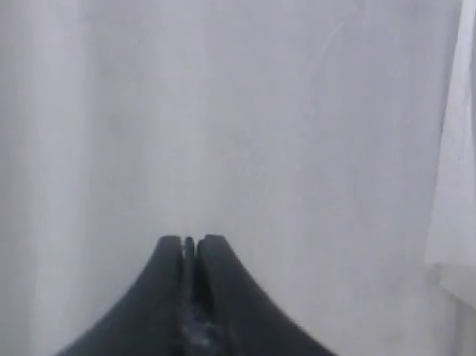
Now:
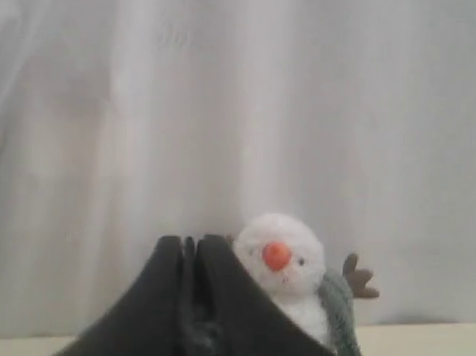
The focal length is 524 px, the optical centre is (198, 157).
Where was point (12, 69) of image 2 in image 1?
out of view
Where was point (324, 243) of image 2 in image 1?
out of view
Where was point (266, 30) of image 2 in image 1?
[60, 165]
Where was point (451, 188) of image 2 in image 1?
hidden
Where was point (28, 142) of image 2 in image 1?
out of view
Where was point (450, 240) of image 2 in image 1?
hidden
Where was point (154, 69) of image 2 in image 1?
out of view
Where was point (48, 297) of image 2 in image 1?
out of view
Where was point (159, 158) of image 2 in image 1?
out of view
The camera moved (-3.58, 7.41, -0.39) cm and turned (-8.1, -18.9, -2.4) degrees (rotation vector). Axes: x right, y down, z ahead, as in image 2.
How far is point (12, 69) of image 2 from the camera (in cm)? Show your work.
Same point in image 1: out of view, so can't triangulate
Depth ≈ 62.1 cm
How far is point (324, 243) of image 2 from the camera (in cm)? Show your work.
Same point in image 1: out of view, so can't triangulate
Depth ≈ 72.7 cm
